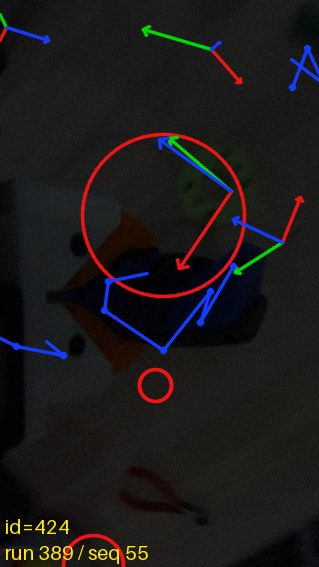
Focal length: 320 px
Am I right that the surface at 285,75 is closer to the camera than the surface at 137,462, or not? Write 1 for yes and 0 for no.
1
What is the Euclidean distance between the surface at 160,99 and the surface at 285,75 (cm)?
About 13.9cm, straight-line.
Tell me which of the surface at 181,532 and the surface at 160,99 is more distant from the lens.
Farther: the surface at 181,532
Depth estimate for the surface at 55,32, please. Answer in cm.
Around 38.2cm.
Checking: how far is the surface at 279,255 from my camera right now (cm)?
About 38.4cm.
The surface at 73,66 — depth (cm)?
Estimated at 38.4cm.
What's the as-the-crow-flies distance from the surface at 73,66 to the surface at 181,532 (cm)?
It's about 63.4cm.
